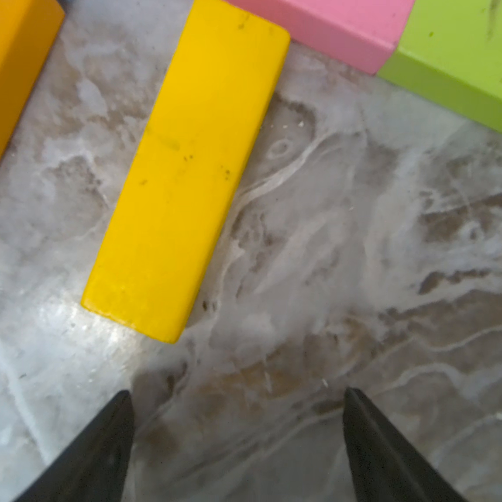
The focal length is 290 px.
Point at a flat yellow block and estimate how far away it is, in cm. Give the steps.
Location: (186, 168)
Endpoints: (127, 326), (246, 12)
Apparent span = √((246 - 127)² + (326 - 12)²) = 336 px
Physical span ≈ 8.9 cm
Distance = focal length × physical span / apparent span = 290 × 8.9 / 336 = 7.7 cm
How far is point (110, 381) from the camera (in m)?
0.098
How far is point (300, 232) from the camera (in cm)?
9.8
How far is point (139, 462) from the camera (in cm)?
9.8
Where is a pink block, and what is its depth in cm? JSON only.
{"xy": [317, 13], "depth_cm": 8.4}
